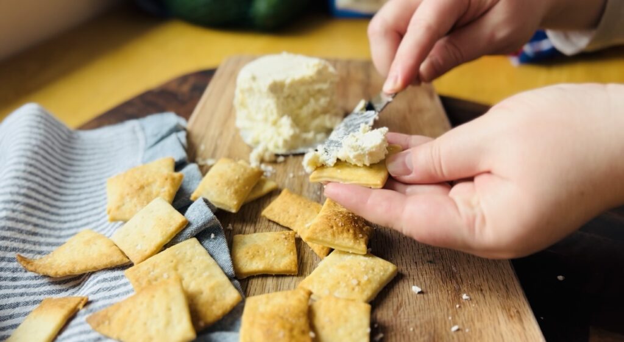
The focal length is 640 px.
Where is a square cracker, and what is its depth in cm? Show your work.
Location: (192, 278)
Opposite edges: (148, 259), (235, 304)
Apparent span = sqrt((235 - 148)^2 + (304 - 259)^2) = 98 px
True span ≈ 5.3 cm
Distance from the camera = focal length * true span / apparent span = 640 * 5.3 / 98 = 34.6 cm
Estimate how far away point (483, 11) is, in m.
0.458
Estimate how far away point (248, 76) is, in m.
0.463
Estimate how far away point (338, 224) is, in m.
0.367
